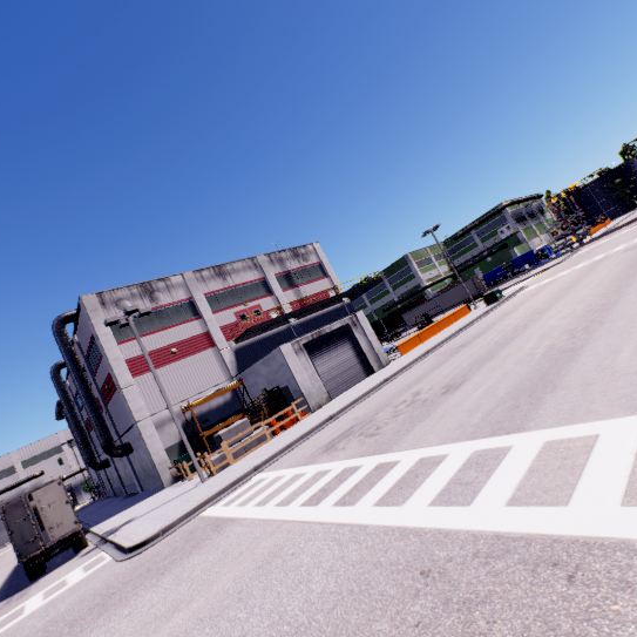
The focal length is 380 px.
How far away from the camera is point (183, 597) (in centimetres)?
763

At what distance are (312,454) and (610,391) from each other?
32.4 feet

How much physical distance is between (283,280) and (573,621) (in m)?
36.0

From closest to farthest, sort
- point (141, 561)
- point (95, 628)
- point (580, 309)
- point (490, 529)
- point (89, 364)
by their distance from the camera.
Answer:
point (490, 529) → point (95, 628) → point (141, 561) → point (580, 309) → point (89, 364)

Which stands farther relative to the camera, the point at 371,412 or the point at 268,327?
the point at 268,327

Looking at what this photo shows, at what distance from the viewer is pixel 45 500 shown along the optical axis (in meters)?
18.4

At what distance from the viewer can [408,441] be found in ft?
33.5

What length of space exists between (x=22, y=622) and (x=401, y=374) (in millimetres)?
19658

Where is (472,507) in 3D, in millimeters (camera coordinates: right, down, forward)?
(2292, 2853, 5770)

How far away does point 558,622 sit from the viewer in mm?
3405

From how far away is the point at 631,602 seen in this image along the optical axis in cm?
328

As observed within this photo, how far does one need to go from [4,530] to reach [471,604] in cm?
9226

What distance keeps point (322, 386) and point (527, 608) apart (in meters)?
22.3

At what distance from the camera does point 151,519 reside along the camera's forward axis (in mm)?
16481

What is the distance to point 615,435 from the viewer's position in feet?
19.0

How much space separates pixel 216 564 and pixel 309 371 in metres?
17.4

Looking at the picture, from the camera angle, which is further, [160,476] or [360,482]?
[160,476]

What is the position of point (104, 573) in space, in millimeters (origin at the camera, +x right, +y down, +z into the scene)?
(-7407, 8811, 12614)

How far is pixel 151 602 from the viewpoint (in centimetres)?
819

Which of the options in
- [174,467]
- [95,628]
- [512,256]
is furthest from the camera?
[512,256]

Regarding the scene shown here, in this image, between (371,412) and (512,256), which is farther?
(512,256)

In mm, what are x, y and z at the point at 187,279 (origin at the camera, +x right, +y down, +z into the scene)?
(-11406, -3278, 31796)

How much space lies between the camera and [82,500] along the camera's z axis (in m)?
73.3
